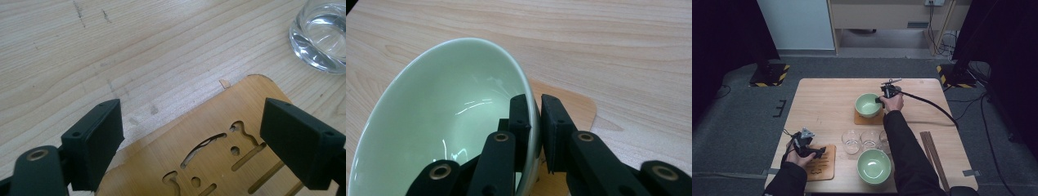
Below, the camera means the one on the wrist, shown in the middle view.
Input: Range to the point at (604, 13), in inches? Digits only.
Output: 6.9
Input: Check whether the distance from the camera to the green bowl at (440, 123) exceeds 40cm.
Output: No
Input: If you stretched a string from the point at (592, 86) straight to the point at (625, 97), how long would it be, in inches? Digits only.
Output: 1.0
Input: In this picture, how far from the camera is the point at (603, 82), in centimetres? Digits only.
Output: 15.3
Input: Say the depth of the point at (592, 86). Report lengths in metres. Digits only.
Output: 0.154
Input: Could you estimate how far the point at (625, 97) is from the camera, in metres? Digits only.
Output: 0.144
